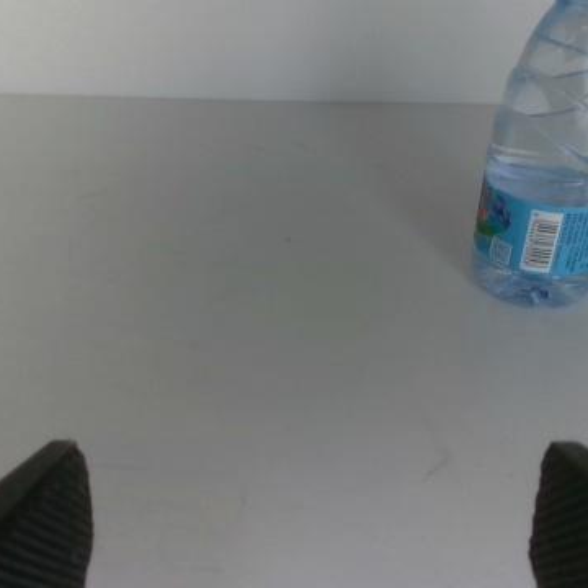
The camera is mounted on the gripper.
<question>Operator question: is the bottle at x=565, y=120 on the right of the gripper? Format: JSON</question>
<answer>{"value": true}</answer>
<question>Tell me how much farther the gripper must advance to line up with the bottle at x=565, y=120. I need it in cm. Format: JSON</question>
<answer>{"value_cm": 23.1}</answer>
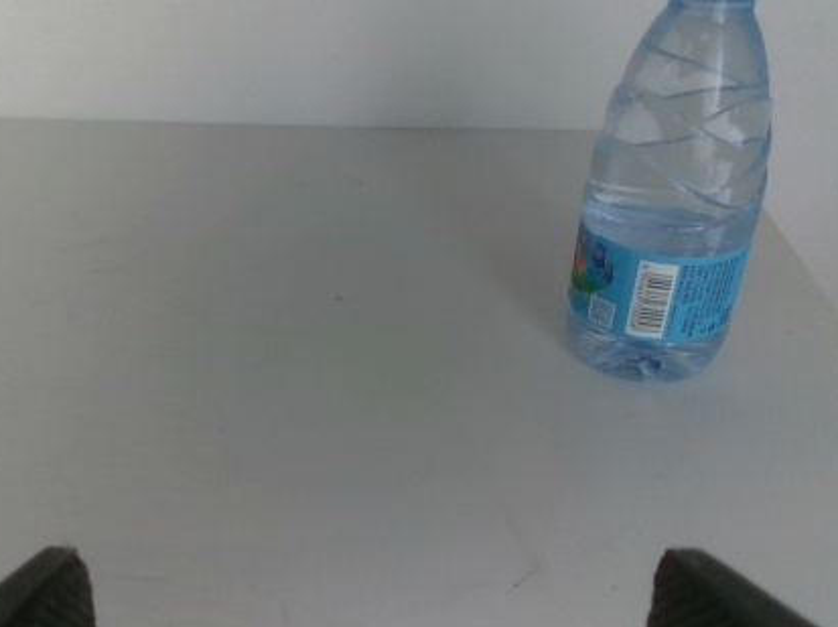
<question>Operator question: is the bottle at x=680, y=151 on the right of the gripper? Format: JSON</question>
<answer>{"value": true}</answer>
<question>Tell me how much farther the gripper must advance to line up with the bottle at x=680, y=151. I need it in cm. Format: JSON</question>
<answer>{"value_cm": 23.3}</answer>
